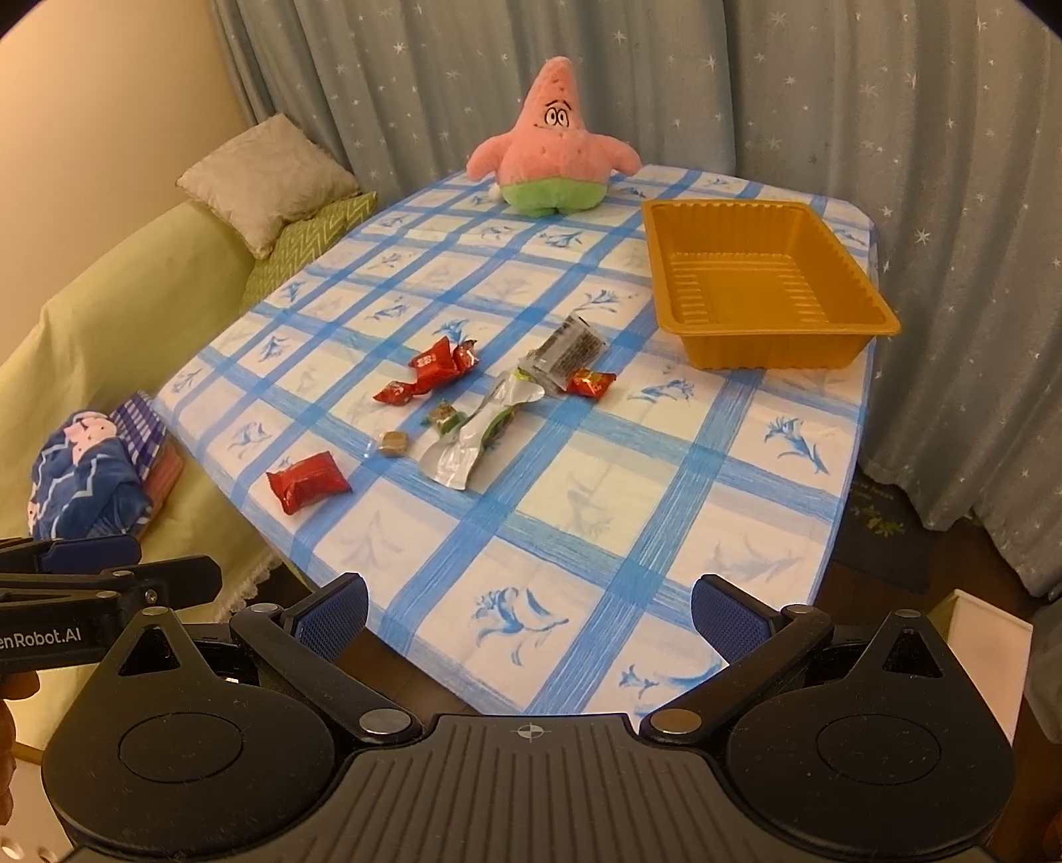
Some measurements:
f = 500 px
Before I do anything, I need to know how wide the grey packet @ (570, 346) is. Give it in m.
0.039 m.
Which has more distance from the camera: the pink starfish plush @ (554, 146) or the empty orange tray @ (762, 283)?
The pink starfish plush.
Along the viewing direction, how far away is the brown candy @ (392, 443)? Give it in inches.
16.1 in.
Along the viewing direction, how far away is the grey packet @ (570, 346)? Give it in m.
0.433 m.
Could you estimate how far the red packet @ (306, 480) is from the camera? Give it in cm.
37.5 cm.
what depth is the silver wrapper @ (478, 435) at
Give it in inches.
15.2 in.
